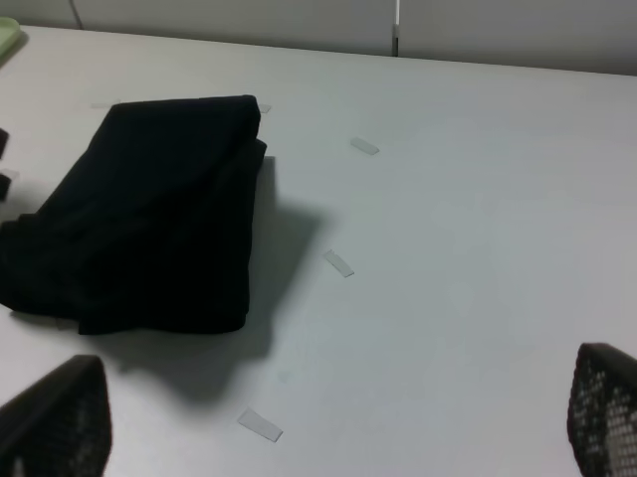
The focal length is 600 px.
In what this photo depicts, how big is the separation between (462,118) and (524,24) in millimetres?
128

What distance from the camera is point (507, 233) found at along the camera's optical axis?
50.8 cm

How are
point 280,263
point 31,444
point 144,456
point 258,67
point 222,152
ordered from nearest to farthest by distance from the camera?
point 31,444 < point 144,456 < point 222,152 < point 280,263 < point 258,67

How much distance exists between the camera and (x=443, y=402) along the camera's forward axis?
41.0 centimetres

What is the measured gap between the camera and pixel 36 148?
615 millimetres

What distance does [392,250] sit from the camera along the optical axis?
19.74 inches

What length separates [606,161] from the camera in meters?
0.560

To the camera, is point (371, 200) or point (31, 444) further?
point (371, 200)

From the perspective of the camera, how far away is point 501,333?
0.444 metres

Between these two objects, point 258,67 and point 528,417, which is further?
point 258,67

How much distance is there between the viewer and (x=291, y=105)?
0.645 meters

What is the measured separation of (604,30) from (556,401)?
41.5cm

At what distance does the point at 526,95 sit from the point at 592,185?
0.140 meters

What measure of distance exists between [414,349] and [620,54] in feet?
1.391

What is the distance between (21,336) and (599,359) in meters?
0.447

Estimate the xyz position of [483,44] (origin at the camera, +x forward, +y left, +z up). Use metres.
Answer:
(0.667, -0.177, 0.214)

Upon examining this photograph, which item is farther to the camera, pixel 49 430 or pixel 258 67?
pixel 258 67

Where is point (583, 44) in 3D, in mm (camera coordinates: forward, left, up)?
(645, -277, 206)

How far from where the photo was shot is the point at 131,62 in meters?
0.716

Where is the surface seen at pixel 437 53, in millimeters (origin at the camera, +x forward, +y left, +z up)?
(687, -131, 210)

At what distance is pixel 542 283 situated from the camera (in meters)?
0.472

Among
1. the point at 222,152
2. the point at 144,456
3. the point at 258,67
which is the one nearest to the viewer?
the point at 144,456

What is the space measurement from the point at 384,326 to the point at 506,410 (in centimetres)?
10.1
